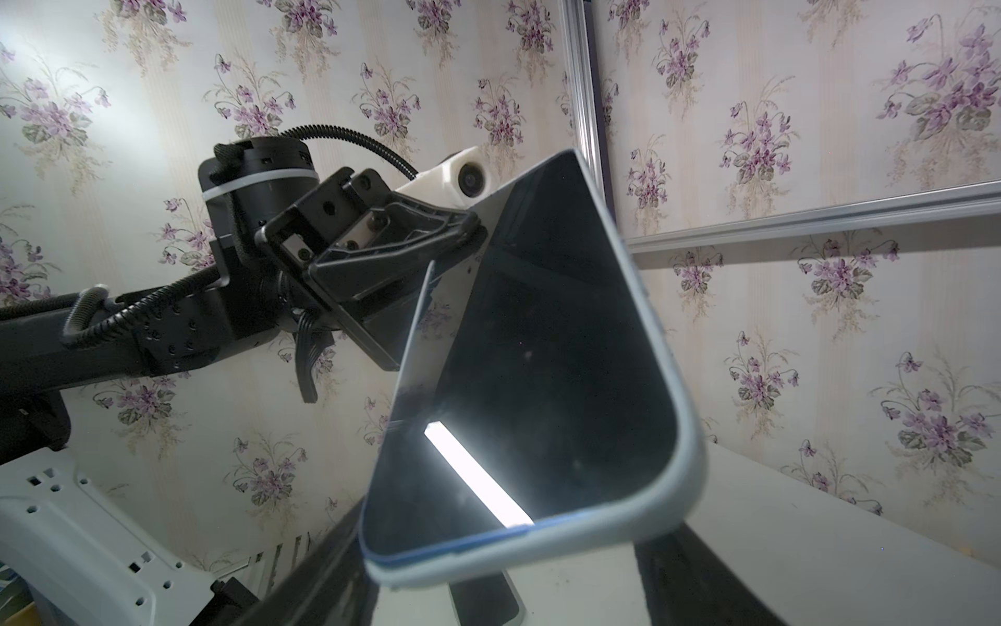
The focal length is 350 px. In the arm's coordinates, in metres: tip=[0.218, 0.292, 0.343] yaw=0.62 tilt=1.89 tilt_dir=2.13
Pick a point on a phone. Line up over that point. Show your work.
Phone: at (544, 455)
Spot straight below the gripper: (503, 510)
Offset right in the image ≈ 0.012 m
Offset up in the image ≈ -0.028 m (measured parallel to the ground, though from here the point appears above the landing spot)
Image right, in the arm's axes = (cos(yaw), sin(yaw)) = (cos(0.62), sin(0.62)) = (0.814, 0.581)
Image up, in the arm's axes = (-sin(yaw), cos(yaw)) = (-0.581, 0.814)
Move = offset right × image right + offset up × image up = 0.012 × (0.814, 0.581) + (-0.028) × (-0.581, 0.814) = (0.026, -0.016) m
Goal = tip + move = (0.218, 0.292) + (0.026, -0.016) = (0.244, 0.276) m
Distance to move = √(0.026² + (-0.016)²) = 0.031 m
Lined up to begin with (within 0.02 m)? 0.031 ≥ 0.02, so no
